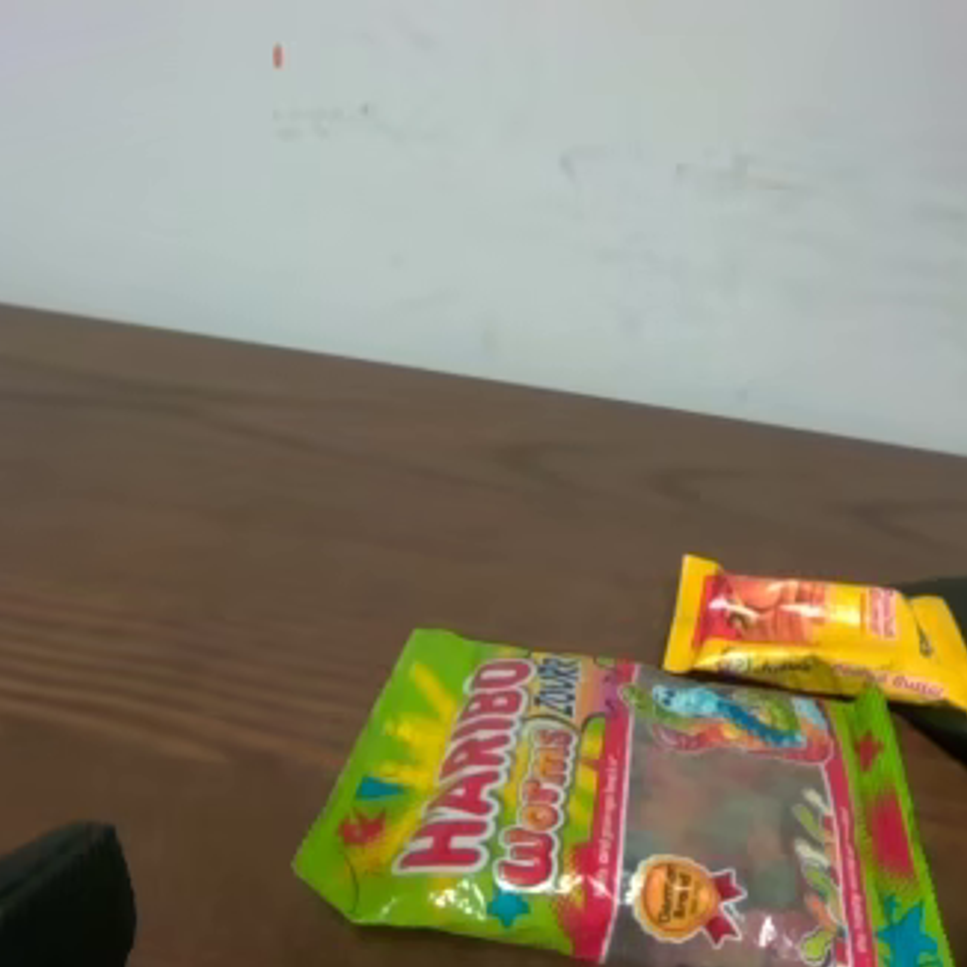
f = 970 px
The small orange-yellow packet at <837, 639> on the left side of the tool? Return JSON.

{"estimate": false}

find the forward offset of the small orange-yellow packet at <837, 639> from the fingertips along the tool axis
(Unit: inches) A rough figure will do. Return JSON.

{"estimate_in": 10}

